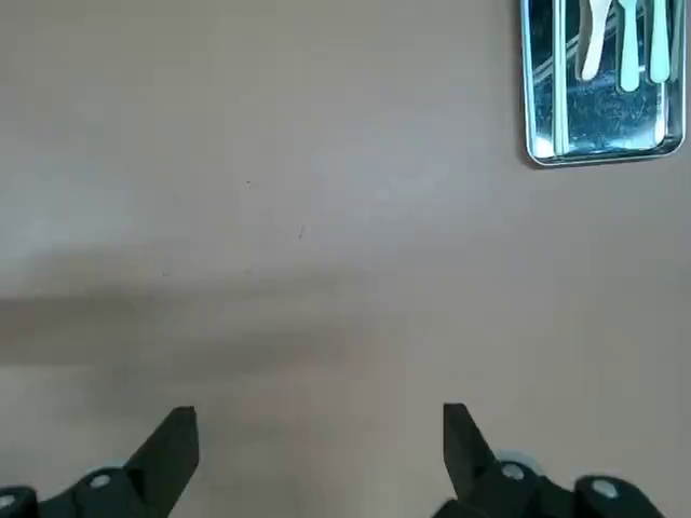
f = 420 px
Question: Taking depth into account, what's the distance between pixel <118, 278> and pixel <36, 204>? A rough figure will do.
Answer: 15 cm

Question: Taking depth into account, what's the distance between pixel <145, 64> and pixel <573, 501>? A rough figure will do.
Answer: 64 cm

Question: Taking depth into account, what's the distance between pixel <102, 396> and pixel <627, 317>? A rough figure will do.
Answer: 75 cm

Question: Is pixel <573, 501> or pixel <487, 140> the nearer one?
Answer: pixel <573, 501>

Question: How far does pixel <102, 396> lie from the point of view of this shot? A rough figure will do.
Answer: 60 cm

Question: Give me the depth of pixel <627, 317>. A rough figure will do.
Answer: 57 cm

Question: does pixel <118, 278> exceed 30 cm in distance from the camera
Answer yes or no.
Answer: yes

